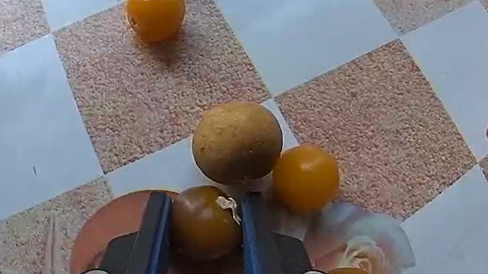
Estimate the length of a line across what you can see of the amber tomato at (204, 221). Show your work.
True span ~ 2.2 cm
Endpoints: (201, 186), (208, 260)
Apparent span = sqrt((208 - 201)**2 + (260 - 186)**2) = 74 px
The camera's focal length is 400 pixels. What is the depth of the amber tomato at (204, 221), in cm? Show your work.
Depth = focal length * true span / apparent span = 400 * 2.2 / 74 = 11.9 cm
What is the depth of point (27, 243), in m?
0.121
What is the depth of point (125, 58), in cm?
15.0
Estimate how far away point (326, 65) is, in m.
0.152
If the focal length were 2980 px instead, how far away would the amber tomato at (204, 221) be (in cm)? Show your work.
Depth = focal length * true span / apparent span = 2980 * 2.2 / 74 = 88.6 cm
